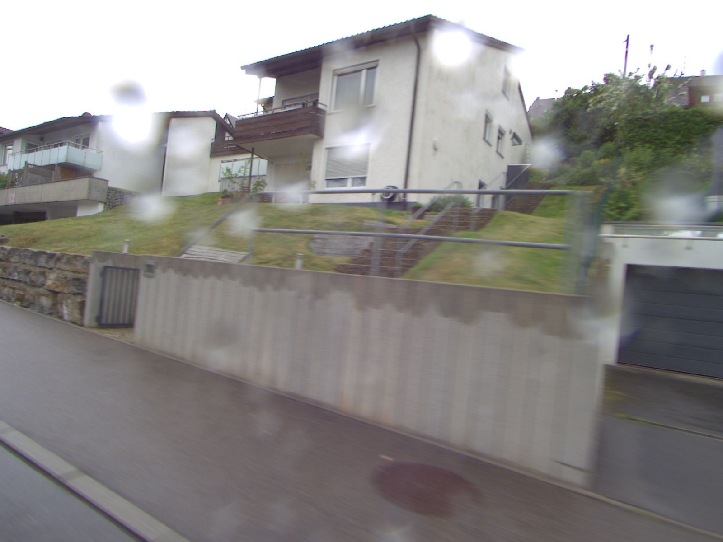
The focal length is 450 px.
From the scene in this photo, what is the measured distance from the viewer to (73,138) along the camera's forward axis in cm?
2890

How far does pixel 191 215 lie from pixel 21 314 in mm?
5578

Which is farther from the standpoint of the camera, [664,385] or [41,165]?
[41,165]

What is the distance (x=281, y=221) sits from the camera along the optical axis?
34.4 ft

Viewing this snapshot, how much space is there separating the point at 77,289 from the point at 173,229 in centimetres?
303

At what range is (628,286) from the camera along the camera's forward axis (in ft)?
32.4

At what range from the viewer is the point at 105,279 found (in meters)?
7.50

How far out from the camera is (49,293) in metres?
8.44

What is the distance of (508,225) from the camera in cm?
971

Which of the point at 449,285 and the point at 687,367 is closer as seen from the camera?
the point at 449,285

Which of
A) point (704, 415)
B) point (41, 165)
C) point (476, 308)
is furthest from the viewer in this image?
point (41, 165)

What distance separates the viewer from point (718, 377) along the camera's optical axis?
29.9 feet

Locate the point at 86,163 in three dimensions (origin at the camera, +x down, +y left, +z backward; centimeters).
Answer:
(-603, 1607, -2595)

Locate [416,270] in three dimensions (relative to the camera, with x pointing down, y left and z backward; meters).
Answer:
(-0.01, -0.83, -6.69)

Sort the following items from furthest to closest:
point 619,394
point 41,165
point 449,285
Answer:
point 41,165 → point 619,394 → point 449,285

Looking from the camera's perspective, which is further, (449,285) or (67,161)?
(67,161)

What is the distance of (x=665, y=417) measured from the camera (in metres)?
5.54

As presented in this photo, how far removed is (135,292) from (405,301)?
5.87 meters

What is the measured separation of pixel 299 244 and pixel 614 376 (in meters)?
6.32

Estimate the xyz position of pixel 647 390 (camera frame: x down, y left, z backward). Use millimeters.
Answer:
(1865, -4630, -7246)

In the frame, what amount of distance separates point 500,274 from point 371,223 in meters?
4.99

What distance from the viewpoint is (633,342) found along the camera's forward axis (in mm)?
9734

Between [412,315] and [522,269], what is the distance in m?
2.59
